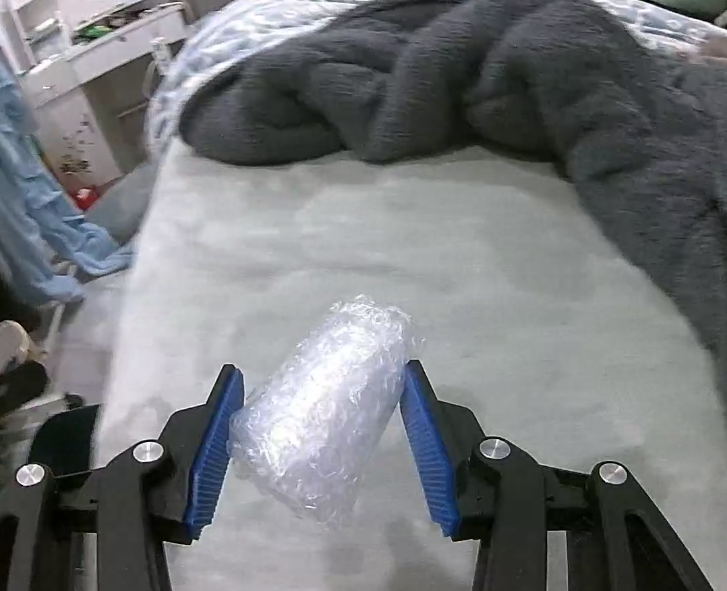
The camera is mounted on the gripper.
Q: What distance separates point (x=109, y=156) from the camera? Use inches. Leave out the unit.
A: 55.3
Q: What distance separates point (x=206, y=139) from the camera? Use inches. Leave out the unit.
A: 18.6
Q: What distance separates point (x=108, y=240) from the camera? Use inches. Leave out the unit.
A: 46.0
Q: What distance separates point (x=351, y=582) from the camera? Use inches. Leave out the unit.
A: 6.1
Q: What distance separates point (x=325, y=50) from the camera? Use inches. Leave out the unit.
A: 15.0
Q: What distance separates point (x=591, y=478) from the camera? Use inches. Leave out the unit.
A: 2.8
